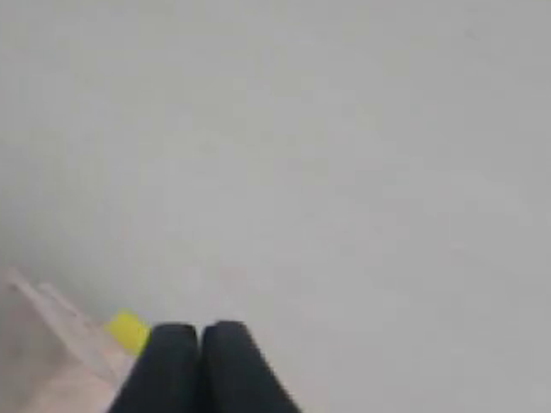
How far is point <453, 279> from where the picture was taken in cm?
Roughly 40.8 centimeters.
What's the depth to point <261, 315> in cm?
42.5 centimeters from the camera.
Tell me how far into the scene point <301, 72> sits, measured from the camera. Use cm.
Depth: 50.1 centimeters.
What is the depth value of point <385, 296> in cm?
That's 41.2 centimeters.
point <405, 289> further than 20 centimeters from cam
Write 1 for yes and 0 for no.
1
